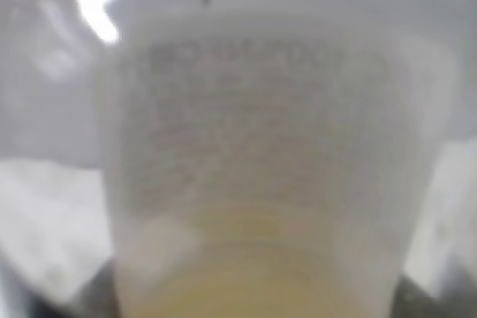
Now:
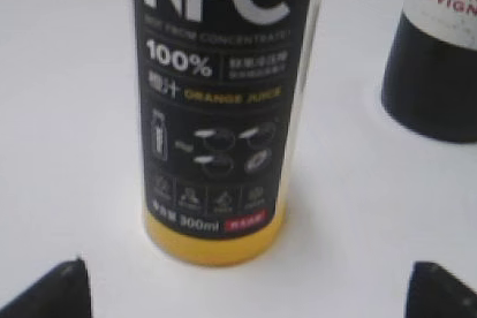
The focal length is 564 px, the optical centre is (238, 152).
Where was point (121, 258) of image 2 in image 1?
out of view
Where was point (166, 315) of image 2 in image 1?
out of view
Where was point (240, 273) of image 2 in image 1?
out of view
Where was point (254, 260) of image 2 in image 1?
out of view
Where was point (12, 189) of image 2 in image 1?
out of view
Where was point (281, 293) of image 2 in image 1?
out of view
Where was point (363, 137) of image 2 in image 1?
out of view
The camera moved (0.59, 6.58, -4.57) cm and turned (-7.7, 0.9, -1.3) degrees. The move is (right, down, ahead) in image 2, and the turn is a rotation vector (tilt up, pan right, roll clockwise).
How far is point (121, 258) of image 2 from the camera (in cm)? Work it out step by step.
Same point in image 1: out of view, so can't triangulate
Estimated depth: about 19.5 cm
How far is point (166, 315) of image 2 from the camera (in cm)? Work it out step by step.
Same point in image 1: out of view, so can't triangulate
Estimated depth: about 17.9 cm
